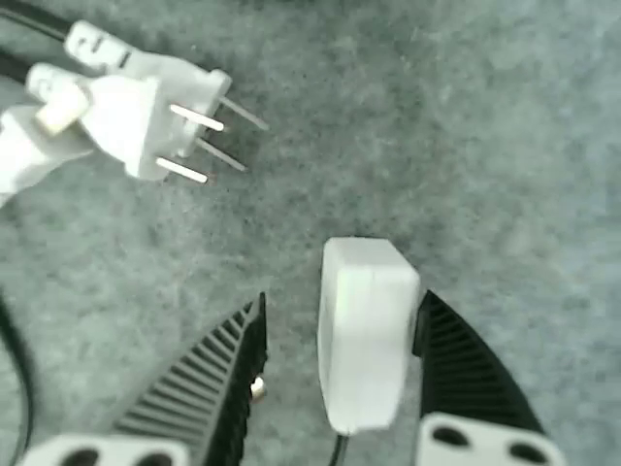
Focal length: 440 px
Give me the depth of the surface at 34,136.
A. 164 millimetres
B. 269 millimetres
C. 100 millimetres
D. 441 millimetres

C

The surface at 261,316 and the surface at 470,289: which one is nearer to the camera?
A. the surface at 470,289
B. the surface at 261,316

B

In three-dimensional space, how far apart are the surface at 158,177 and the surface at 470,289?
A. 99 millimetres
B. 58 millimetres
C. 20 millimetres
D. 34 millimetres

A

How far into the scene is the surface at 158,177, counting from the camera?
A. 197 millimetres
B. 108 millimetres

B

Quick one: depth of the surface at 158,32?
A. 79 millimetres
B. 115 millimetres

B

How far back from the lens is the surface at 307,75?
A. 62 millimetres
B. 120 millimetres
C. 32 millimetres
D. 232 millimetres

B

